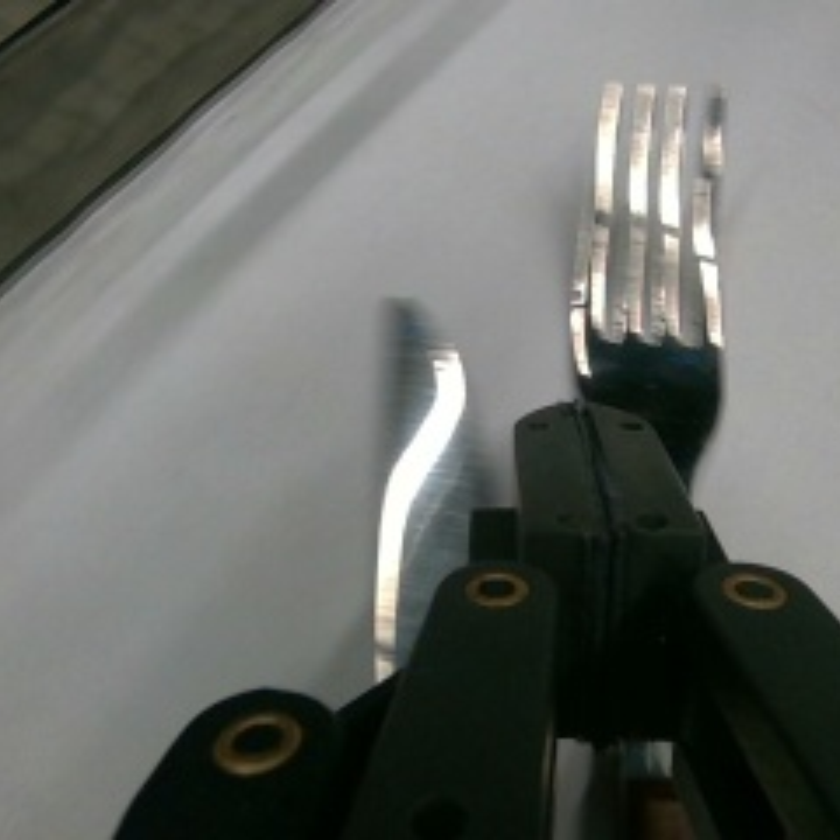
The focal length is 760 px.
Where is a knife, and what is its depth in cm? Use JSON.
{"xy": [435, 491], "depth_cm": 11.1}
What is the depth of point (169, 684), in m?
0.101
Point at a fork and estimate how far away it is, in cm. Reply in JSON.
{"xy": [649, 288], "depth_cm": 11.7}
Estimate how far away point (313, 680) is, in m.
0.102
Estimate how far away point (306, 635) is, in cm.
10.4
